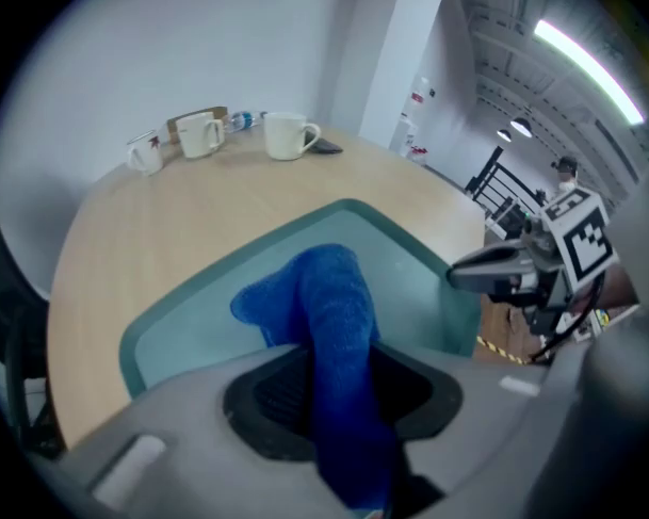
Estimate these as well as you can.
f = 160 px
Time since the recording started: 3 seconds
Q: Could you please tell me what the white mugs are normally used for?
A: Drinking hot beverages
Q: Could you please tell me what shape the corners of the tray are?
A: Rounded
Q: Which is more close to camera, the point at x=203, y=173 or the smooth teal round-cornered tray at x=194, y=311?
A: the smooth teal round-cornered tray at x=194, y=311
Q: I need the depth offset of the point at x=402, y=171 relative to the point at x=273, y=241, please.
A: approx. 212 mm
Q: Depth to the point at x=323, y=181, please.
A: approx. 282 mm
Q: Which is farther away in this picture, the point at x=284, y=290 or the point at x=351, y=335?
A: the point at x=284, y=290
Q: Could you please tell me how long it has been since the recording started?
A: 3 seconds
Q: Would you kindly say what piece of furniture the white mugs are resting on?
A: A wooden table
